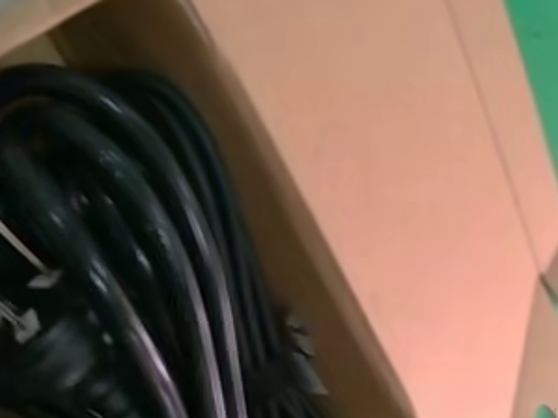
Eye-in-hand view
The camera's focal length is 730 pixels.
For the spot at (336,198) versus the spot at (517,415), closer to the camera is the spot at (336,198).
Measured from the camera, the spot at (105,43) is 7.8 inches away.
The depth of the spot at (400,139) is 10.8 inches.
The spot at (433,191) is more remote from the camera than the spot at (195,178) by 4.3 inches.
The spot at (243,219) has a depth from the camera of 8.2 inches.
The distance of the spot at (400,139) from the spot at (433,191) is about 1.2 inches.
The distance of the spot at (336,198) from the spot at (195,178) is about 2.4 inches.
